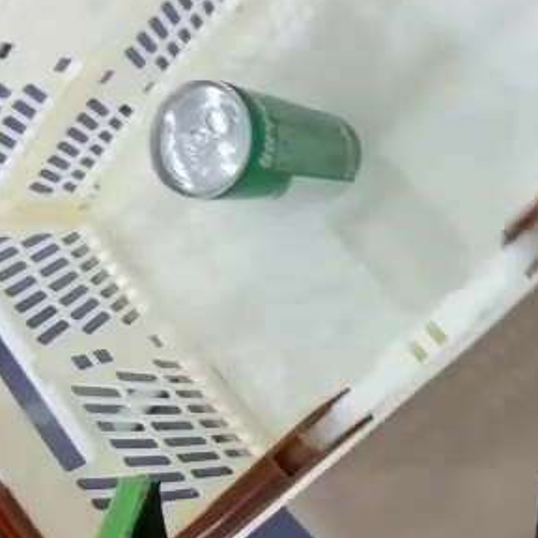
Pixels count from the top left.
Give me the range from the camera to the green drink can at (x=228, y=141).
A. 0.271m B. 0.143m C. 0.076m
A
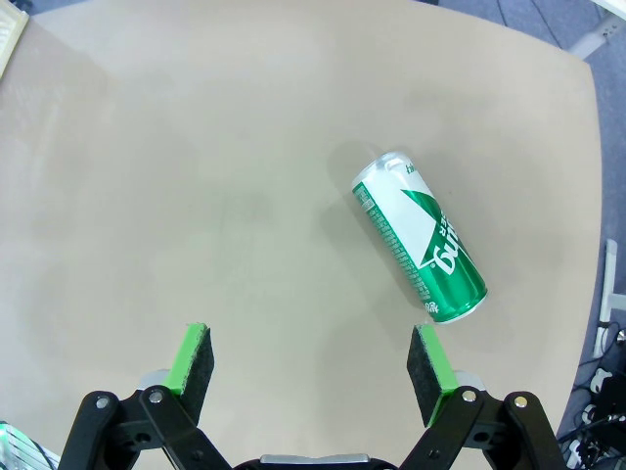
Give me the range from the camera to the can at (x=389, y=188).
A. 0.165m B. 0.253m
B
